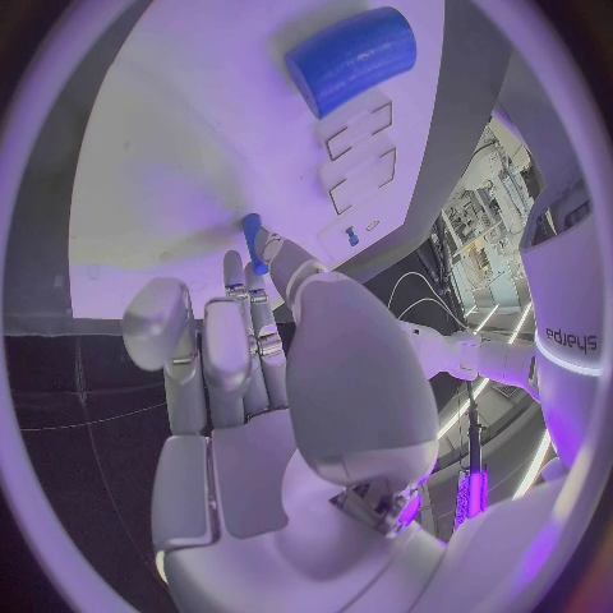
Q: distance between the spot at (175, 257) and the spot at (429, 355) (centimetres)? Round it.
Roughly 50cm
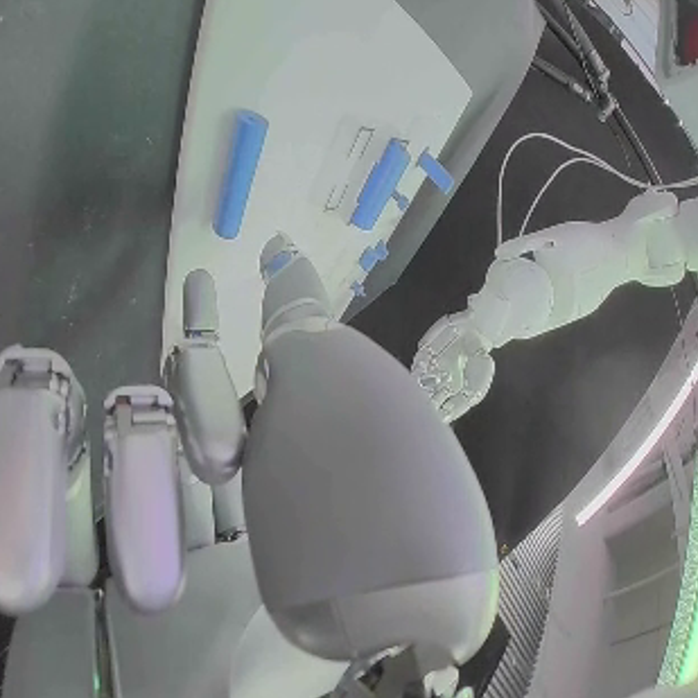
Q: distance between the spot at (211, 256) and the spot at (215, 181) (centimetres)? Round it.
Roughly 4cm
